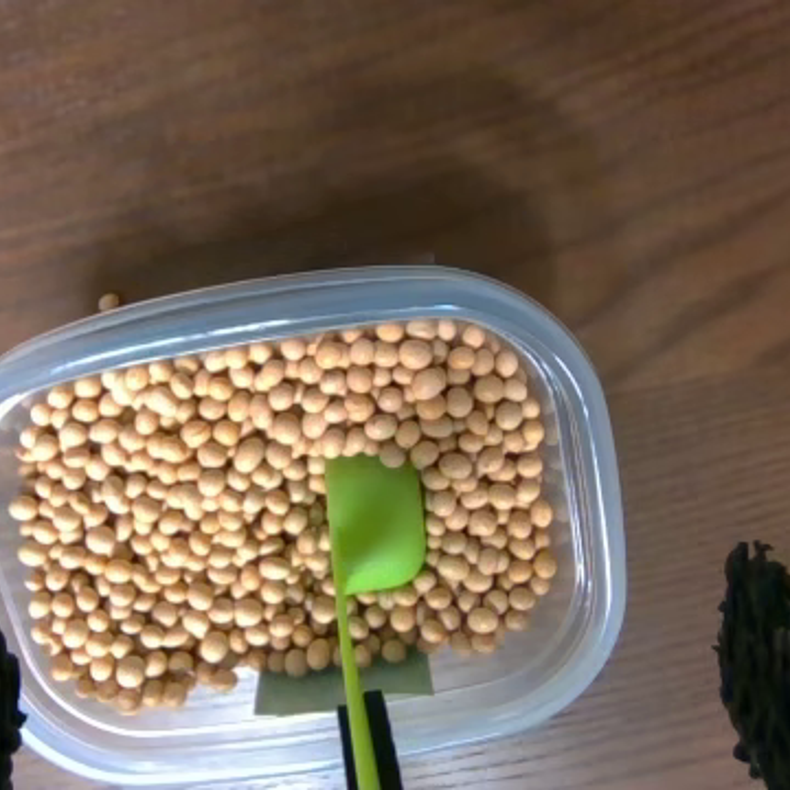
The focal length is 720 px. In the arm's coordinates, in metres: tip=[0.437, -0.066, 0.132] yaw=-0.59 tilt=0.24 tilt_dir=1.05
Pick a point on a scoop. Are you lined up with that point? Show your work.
Scoop: pixel (374, 492)
Where the gripper would land: (348, 472)
Error right in the image ~ 0.006 m
Error up in the image ~ -0.004 m
Image right, in the arm's axes = (cos(yaw), sin(yaw)) = (cos(-0.59), sin(-0.59)) = (0.831, -0.556)
Image up, in the arm's axes = (-sin(yaw), cos(yaw)) = (0.556, 0.831)
Move = error right * image right + error up * image up = 0.006 * (0.831, -0.556) + (-0.004) * (0.556, 0.831) = (0.003, -0.007) m
Goal = tip + move = (0.437, -0.066) + (0.003, -0.007) = (0.440, -0.073) m
Length of the move = sqrt(0.003**2 + (-0.007)**2) = 0.008 m
Lined up (within 0.02 m)? 0.008 < 0.02, so yes
